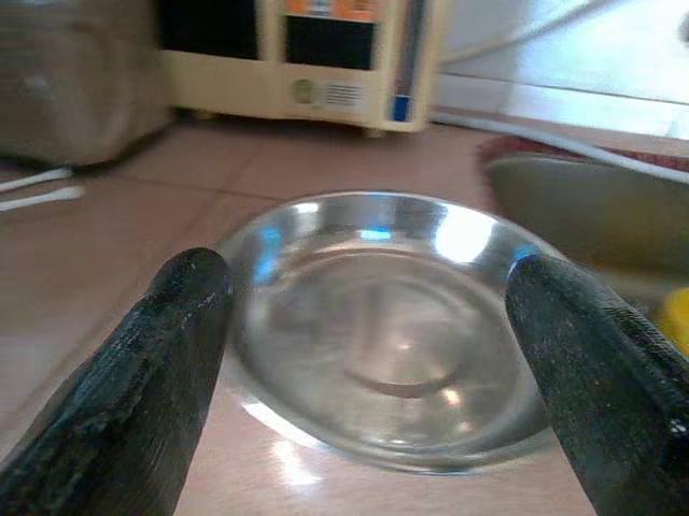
How far apart, point to point, are the spot at (401, 68) and the spot at (151, 195)? Measure in meters. Leave out the unit. 0.199
Now find how far the spot at (67, 178) is from the spot at (226, 479). Measure in meters. Leave out the unit. 0.236
From where this photo was taken, how far away is the spot at (226, 479)? Measure in meters. Leave out the unit. 0.139
For this photo, is the spot at (71, 84) or the spot at (401, 68) closer to the camera? spot at (71, 84)
Camera-to-spot at (151, 195) range? Measure in meters. Leave out the unit. 0.277
Tell me the distance from the viewpoint to the spot at (67, 178). Measure in meters. Leave out the unit. 0.280
depth check: the spot at (519, 123) vs the spot at (157, 318), which is farther spot at (519, 123)
